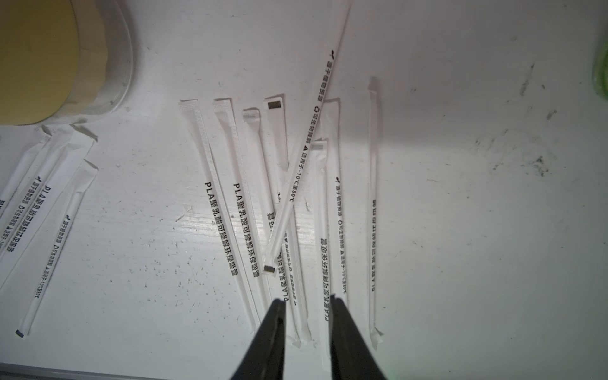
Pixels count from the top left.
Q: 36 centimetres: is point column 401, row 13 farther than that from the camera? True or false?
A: False.
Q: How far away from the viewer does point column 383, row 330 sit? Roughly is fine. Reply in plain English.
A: Maybe 23 centimetres.
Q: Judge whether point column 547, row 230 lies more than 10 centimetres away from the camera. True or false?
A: True.
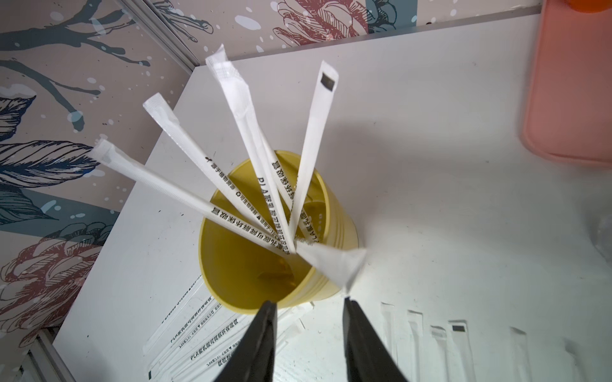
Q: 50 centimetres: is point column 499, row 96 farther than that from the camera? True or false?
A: False.
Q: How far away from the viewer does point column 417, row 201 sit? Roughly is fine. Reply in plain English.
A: Maybe 27 centimetres.
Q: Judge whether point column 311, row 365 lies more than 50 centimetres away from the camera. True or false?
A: False.
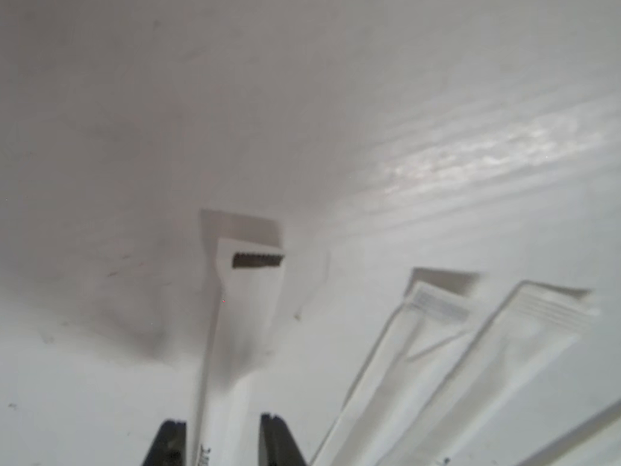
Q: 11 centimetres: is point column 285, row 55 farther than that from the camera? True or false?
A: False.
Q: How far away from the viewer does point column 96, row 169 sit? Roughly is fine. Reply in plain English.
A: Maybe 7 centimetres.
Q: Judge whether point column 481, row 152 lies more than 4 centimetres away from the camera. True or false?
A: True.
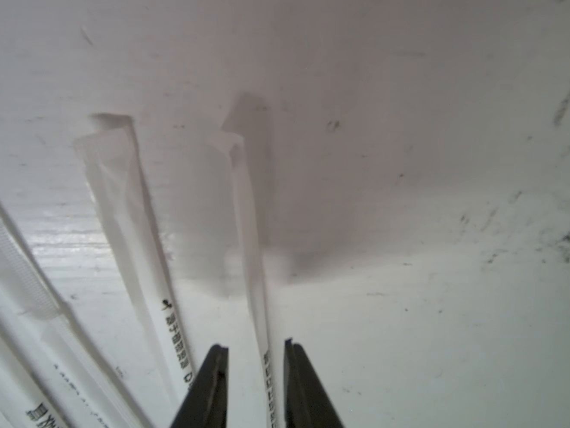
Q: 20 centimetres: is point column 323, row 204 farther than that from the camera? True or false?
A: False.
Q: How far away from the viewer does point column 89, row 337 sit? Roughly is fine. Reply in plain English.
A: Maybe 11 centimetres.
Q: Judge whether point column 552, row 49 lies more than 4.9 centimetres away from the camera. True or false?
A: True.
